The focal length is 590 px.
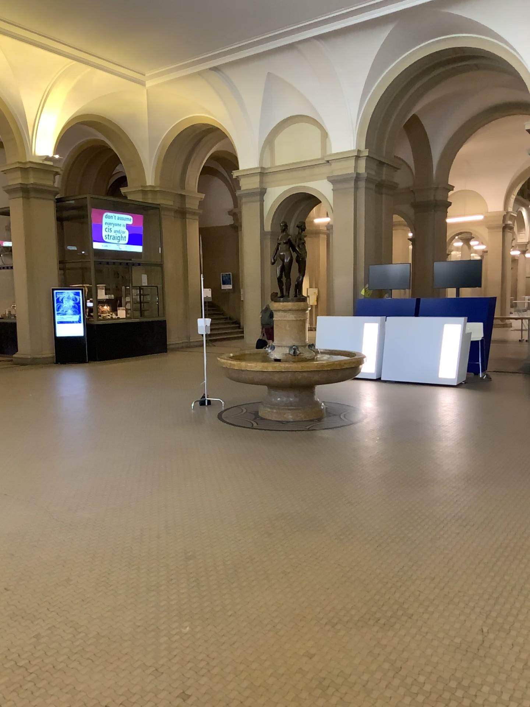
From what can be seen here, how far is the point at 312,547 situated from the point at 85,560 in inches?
54.5

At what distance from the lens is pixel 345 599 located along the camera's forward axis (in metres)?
3.04

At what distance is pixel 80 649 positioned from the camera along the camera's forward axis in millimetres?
2658

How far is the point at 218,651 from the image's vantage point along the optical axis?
2.62 metres

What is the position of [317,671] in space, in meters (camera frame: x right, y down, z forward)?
(0.23, 1.38, 2.48)

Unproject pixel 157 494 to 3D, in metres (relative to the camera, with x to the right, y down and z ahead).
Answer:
(-0.84, 1.18, 4.65)

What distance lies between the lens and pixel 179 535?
3875 millimetres

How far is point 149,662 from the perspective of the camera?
255 cm

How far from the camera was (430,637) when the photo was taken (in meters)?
2.69

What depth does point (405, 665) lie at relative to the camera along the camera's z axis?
98.7 inches

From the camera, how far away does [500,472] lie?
4.96m

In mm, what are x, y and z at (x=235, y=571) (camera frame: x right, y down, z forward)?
(-168, 1295, 3365)

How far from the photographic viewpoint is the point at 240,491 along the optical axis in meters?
4.70

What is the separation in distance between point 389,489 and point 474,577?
4.76ft
